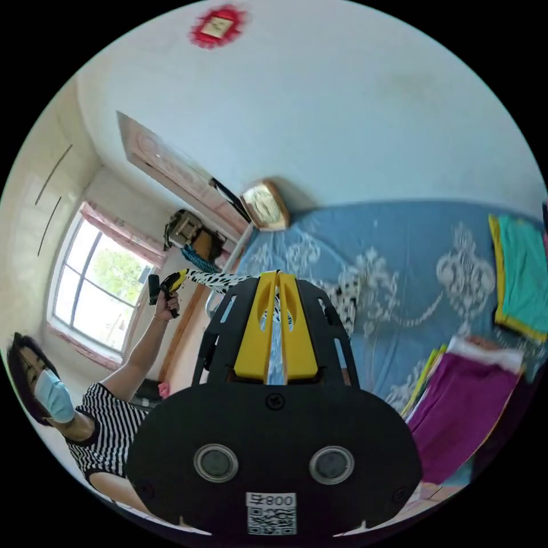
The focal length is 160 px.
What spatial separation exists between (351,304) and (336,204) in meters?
0.645

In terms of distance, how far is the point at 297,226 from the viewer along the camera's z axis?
105.4cm

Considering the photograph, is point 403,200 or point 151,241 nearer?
point 403,200

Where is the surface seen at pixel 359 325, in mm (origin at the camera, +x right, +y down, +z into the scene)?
(311, 174, 526)

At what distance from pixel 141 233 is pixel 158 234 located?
0.368 m

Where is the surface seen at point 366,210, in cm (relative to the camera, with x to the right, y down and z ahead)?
(47.2, -34.8, 71.3)

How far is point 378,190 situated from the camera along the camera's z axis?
641 mm

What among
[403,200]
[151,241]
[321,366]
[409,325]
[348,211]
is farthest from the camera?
[151,241]

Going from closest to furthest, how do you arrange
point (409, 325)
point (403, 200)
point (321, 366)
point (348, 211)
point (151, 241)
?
point (321, 366) < point (409, 325) < point (403, 200) < point (348, 211) < point (151, 241)

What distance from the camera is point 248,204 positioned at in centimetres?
122.4

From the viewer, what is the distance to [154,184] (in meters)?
1.768

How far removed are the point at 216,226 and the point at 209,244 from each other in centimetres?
42.1

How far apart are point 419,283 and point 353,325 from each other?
292mm

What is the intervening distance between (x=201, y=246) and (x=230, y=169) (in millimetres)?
1888

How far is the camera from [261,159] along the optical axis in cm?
81.6

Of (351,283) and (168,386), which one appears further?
(168,386)

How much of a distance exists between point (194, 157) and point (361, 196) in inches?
50.58

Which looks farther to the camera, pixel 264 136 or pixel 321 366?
pixel 264 136

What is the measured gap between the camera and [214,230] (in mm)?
2597

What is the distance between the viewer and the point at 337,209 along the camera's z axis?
865 millimetres

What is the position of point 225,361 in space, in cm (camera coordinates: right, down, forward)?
(-2.1, 3.6, 6.1)

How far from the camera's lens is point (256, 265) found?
1.187 m

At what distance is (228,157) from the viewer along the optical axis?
89.6 cm
